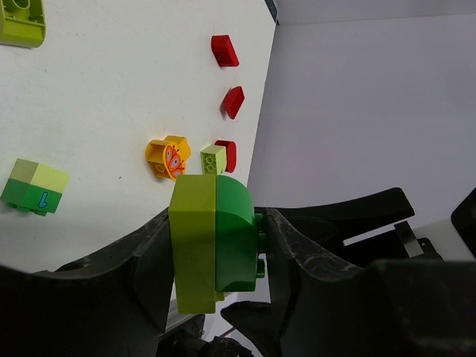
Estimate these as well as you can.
Give me the width of the lime brick at pixel (192, 207), please. [cm] Reply in plain English.

To fit around the lime brick at pixel (192, 207), the fingers should spread 1.8 centimetres.

Need the closer of the small green brick at pixel (213, 155) and the lime brick at pixel (192, 207) to the camera. Reply in plain English.

Between the small green brick at pixel (213, 155) and the lime brick at pixel (192, 207), the one closer to the camera is the lime brick.

Estimate the actual length of the lime brick at pixel (192, 207). [cm] Reply in plain English.

Judging from the image, the lime brick at pixel (192, 207) is about 6.9 centimetres long.

